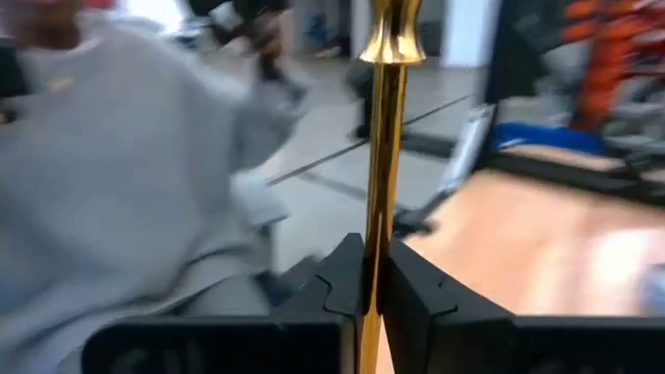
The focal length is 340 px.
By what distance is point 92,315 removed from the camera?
0.463m

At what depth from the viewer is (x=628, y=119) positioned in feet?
6.641

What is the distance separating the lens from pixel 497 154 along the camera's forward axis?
1.952 feet

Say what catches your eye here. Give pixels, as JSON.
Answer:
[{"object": "small cup", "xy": [392, 42]}]

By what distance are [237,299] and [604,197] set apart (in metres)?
0.587

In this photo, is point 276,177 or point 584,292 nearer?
point 584,292

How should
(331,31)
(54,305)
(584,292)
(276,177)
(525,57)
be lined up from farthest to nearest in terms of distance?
(331,31) > (276,177) > (525,57) > (54,305) > (584,292)

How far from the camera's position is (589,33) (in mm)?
2013

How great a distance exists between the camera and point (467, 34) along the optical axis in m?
4.498

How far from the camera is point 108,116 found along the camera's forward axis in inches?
17.58

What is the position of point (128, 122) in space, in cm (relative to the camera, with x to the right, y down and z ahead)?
(-28.4, -9.3, 46.3)

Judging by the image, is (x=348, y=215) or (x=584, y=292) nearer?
(x=584, y=292)

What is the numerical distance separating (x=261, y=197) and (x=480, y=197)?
492mm

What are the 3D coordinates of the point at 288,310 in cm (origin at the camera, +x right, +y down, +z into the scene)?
(-0.8, 2.2, 6.1)

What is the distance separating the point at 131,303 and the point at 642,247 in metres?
0.676

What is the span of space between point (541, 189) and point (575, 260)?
0.601 ft

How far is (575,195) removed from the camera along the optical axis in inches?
20.01

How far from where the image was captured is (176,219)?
529mm
